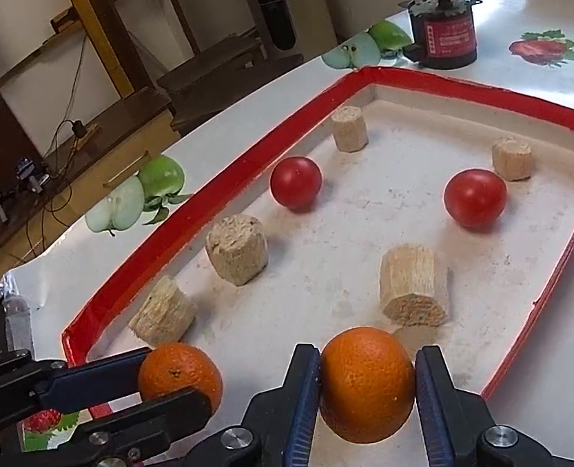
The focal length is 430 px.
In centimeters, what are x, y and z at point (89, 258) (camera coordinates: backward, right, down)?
(-31.2, -15.9, 1.8)

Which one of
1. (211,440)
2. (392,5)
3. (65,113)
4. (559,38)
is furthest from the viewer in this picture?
(65,113)

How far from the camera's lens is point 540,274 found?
0.582ft

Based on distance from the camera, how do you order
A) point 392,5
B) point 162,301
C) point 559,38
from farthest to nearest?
point 392,5
point 559,38
point 162,301

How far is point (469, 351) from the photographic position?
167 mm

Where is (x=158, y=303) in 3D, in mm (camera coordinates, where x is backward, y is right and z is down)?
(-215, -69, 36)

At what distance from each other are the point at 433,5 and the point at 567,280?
27.3 cm

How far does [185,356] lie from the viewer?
0.162 m

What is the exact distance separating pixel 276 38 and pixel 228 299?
189.1 centimetres

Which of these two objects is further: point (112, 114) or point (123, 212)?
point (112, 114)

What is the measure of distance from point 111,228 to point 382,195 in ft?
0.701

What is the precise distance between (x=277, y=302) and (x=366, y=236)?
0.202 ft

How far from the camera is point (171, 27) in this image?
186.0 centimetres

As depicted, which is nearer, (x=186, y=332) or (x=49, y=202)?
(x=186, y=332)

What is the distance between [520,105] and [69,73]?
2043 mm

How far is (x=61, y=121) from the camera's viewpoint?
1827 mm

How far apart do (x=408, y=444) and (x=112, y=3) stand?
6.664 feet

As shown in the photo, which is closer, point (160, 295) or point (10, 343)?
point (160, 295)

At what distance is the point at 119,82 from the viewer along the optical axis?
6.134ft

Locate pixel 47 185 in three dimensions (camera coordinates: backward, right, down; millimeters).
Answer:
(-1594, -1028, -207)

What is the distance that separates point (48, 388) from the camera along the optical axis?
0.148 meters

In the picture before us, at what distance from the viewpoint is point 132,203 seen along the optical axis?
1.087ft

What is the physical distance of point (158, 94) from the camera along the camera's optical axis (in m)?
1.792
